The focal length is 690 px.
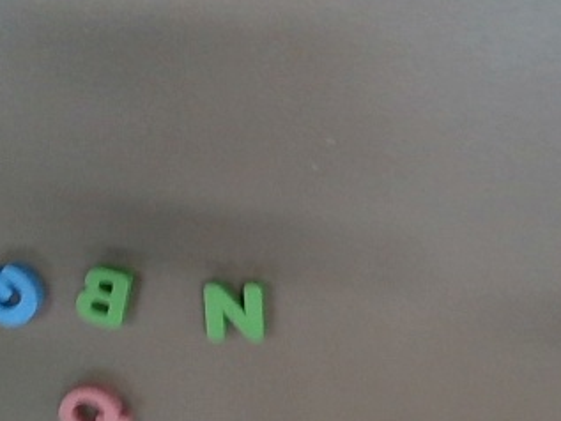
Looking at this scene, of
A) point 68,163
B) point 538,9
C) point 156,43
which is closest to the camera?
point 538,9

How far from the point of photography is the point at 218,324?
1.166 ft

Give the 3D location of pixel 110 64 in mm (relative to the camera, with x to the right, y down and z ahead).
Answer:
(-79, -69, 330)

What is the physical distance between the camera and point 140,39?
32.5cm

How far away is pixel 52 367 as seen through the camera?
38.0 cm

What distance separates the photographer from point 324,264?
34.5 cm

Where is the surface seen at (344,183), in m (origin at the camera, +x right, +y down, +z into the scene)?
(0.031, -0.013, 0.333)

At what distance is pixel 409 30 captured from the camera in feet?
1.018

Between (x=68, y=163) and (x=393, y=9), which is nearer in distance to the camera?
(x=393, y=9)

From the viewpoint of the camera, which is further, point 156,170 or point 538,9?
point 156,170

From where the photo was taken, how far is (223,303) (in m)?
0.351

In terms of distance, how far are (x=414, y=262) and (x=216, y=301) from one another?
0.336 feet

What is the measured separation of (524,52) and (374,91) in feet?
0.232

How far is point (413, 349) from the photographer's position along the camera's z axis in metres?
0.353

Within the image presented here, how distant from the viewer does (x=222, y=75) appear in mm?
325

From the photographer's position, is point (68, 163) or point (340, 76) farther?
point (68, 163)

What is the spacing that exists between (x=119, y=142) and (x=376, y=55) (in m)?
0.130

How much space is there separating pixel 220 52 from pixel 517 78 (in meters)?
0.138

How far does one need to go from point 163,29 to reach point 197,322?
0.149 metres

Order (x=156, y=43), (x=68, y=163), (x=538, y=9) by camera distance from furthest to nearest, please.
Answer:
(x=68, y=163)
(x=156, y=43)
(x=538, y=9)

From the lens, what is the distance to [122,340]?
0.371 metres

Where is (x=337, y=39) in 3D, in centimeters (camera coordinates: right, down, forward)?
(2.6, -7.8, 31.5)

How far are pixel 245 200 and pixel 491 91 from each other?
129 millimetres
